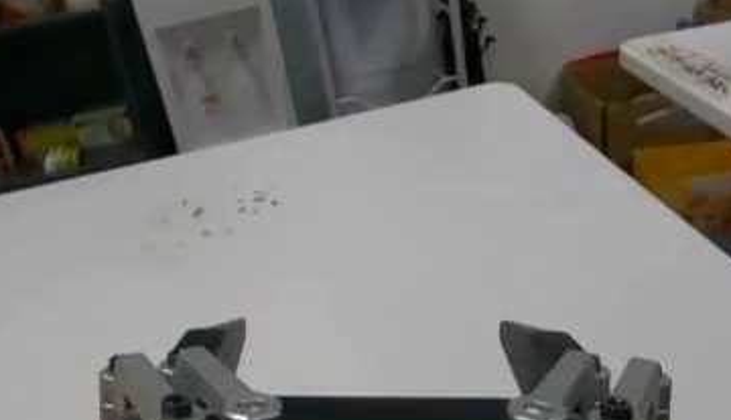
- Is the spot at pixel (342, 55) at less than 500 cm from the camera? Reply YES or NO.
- YES
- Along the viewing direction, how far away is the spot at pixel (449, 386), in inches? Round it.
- ~14 in
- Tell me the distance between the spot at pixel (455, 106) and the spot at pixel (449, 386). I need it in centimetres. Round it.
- ~39 cm
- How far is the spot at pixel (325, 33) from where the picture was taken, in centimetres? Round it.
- ~178 cm
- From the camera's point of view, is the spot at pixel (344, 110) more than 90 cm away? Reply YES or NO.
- YES
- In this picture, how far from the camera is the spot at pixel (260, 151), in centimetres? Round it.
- ~67 cm
